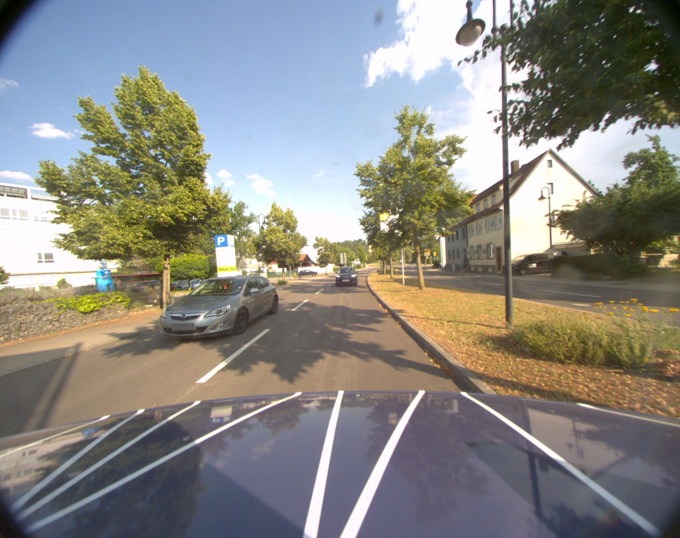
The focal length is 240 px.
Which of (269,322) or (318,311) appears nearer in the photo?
(269,322)

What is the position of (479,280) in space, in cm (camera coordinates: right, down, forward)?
(1201, 78, 2079)

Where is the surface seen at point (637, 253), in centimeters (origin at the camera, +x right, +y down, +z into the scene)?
(1975, -124, 1594)

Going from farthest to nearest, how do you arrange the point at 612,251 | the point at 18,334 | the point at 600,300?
the point at 612,251
the point at 600,300
the point at 18,334

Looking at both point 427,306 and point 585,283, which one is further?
point 585,283

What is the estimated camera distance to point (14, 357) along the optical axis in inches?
198

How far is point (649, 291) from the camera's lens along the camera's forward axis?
10819 millimetres

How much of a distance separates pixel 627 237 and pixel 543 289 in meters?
7.01

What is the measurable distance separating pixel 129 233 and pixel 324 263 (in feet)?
125

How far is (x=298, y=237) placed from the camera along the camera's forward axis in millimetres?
25412

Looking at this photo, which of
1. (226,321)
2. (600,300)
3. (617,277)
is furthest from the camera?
(617,277)

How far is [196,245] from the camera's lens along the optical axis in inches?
412

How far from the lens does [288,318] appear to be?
835 centimetres

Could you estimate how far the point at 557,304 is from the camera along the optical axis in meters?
8.63

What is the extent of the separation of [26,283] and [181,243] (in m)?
53.8

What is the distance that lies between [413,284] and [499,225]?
14.8m

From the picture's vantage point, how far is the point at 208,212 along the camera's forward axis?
1081 cm

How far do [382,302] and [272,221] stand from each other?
18.4 metres

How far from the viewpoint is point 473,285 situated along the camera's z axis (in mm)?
16589

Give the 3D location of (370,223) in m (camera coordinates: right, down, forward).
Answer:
(3.09, -5.00, 25.01)

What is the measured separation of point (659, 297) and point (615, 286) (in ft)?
12.2

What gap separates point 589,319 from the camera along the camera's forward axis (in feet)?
19.2

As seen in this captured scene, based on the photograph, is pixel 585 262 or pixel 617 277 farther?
pixel 585 262
